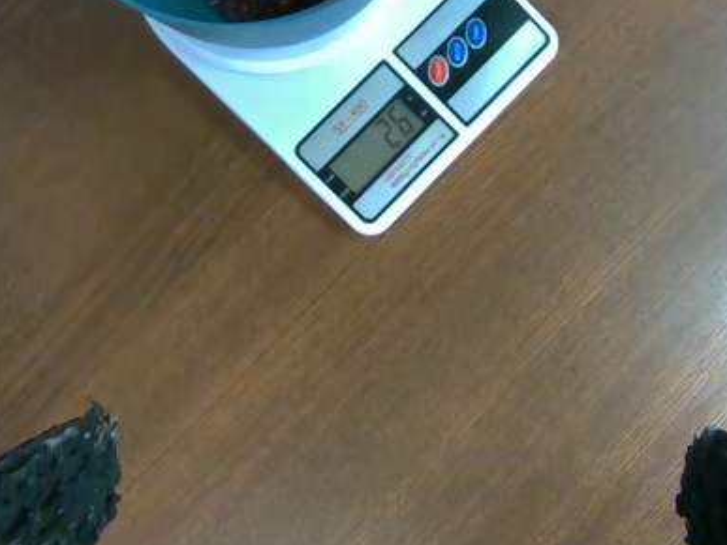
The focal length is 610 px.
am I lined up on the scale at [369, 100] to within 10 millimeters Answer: no
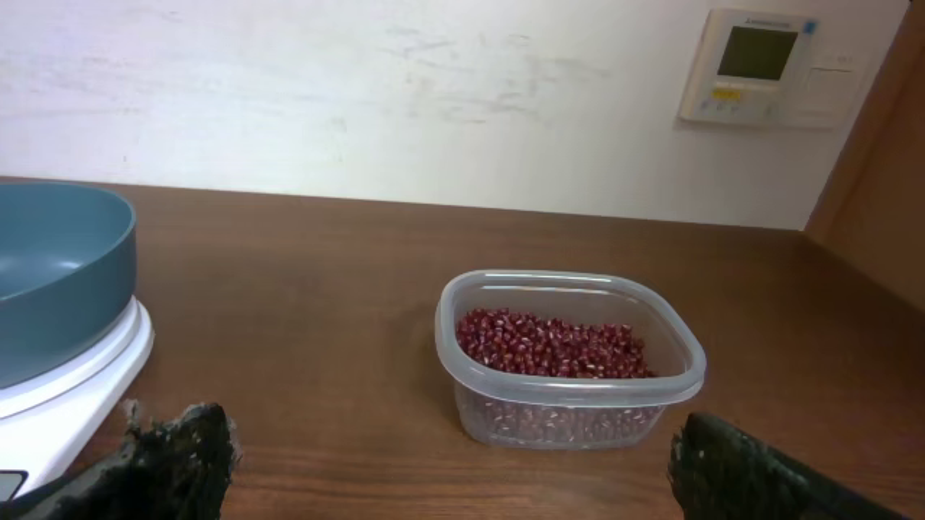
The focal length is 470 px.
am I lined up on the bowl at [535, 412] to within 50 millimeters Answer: no
